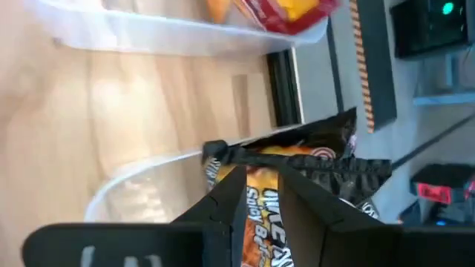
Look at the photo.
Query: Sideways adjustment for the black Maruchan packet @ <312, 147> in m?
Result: right 0.043m
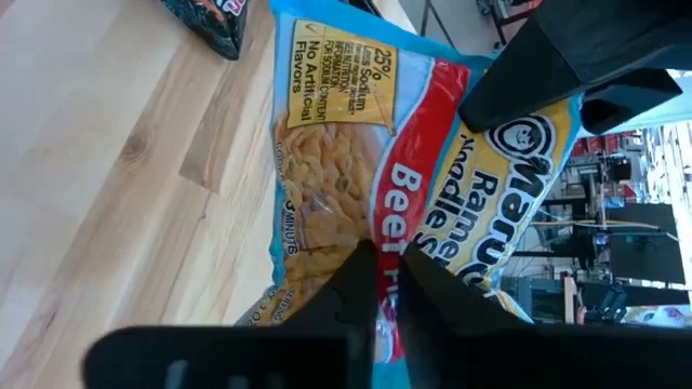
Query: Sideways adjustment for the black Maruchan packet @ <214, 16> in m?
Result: left 0.127m
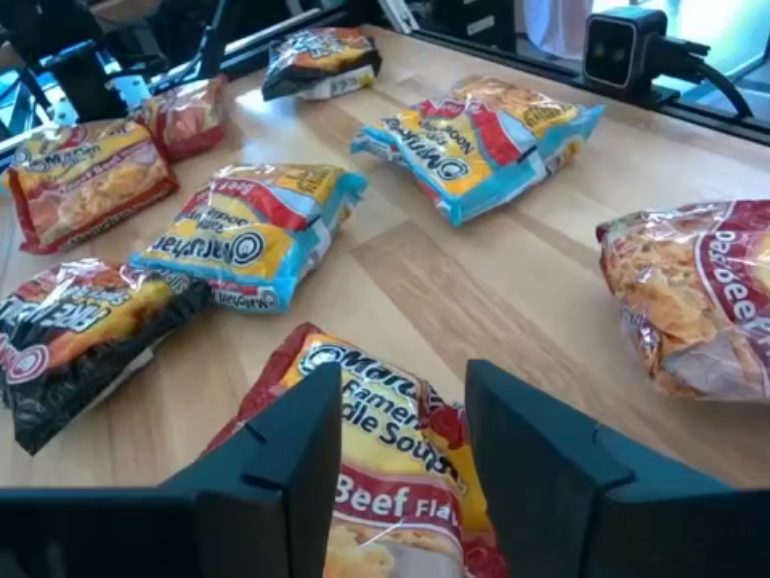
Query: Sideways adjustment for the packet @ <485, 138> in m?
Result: right 0.073m
